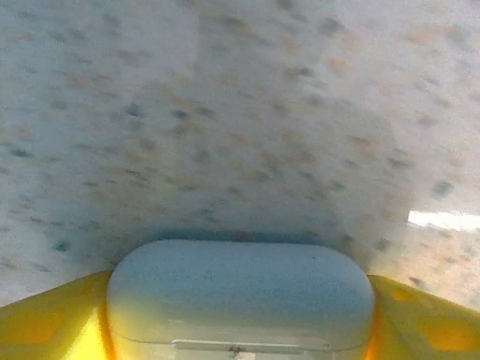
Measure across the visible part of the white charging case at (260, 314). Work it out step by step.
Real span: about 5.4 cm
Opposite edges: (108, 314), (373, 314)
Span in pixels = 373 - 108 = 265 px
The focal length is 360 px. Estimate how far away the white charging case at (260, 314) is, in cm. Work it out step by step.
Distance from the camera = focal length * real span / span in pixels = 360 * 5.4 / 265 = 7.3 cm
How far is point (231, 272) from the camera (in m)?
0.073
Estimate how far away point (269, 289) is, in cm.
7.2
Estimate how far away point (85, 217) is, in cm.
8.8
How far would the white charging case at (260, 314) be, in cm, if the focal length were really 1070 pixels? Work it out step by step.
Distance from the camera = focal length * real span / span in pixels = 1070 * 5.4 / 265 = 21.8 cm
